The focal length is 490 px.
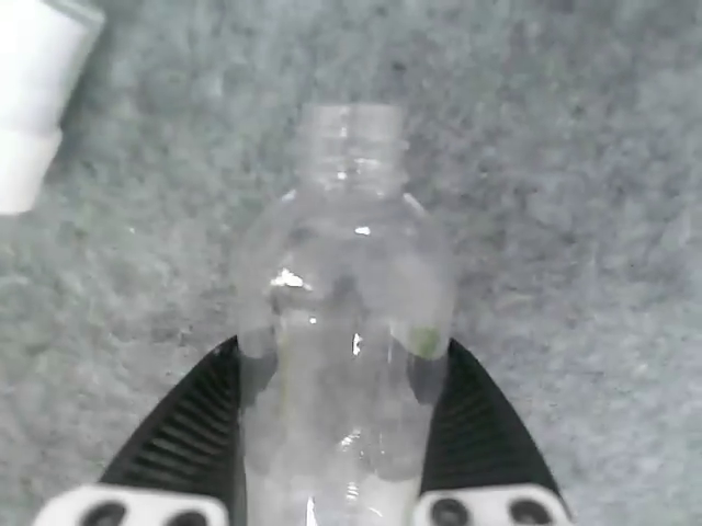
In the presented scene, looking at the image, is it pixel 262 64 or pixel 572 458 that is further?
pixel 572 458

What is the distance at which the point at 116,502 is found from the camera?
0.073 meters

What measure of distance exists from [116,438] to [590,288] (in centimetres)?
13.4

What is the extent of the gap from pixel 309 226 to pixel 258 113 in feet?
0.090

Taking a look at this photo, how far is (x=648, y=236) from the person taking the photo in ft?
0.398

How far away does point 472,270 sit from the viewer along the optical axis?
0.405ft

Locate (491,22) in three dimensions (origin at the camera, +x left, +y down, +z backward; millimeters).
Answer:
(-28, -50, -104)

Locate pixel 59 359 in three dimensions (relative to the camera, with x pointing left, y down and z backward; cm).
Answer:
(7.8, 2.5, -12.9)

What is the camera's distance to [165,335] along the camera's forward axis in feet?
0.419

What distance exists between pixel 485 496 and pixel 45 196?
0.112 metres

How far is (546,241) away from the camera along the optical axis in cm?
12.1

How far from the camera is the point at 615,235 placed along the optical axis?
12.1 centimetres

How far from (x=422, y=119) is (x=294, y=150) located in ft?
0.097

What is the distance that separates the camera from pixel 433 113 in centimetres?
11.0

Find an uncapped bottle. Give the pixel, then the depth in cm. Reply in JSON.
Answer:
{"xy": [346, 285], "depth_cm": 11.1}

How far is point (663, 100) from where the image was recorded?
11.0 centimetres
